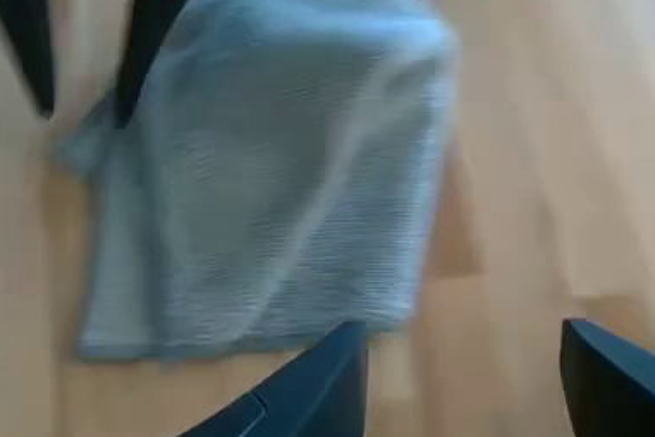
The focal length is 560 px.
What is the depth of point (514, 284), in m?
0.27
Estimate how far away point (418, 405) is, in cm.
24.1
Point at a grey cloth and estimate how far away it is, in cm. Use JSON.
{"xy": [263, 178], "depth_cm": 25.0}
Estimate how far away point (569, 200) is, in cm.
29.4
